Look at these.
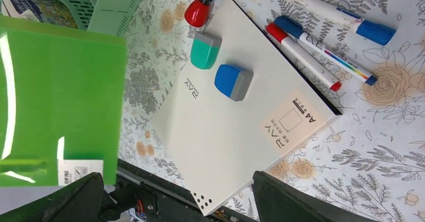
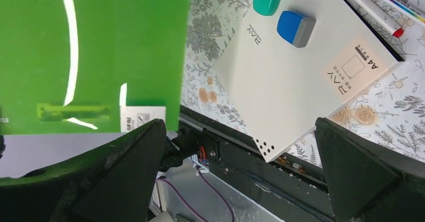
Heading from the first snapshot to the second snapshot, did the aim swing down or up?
down
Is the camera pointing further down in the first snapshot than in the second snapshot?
no
